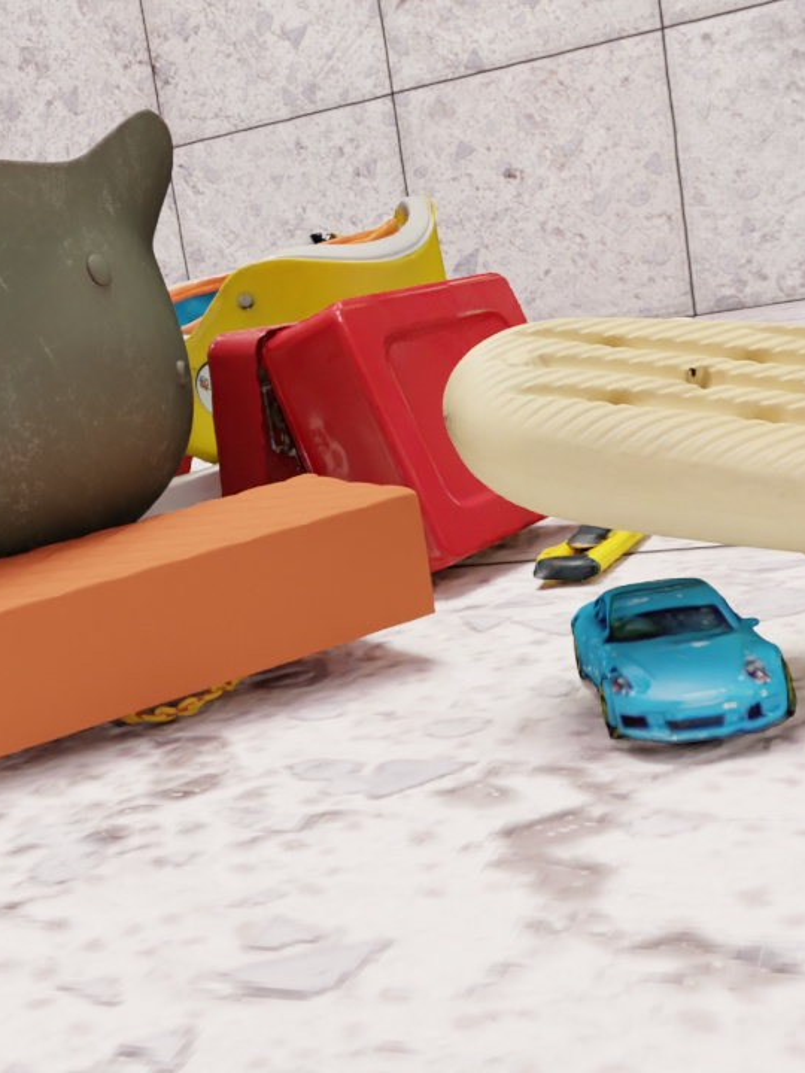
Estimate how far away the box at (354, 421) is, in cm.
63.6
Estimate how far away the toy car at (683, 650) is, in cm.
38.5
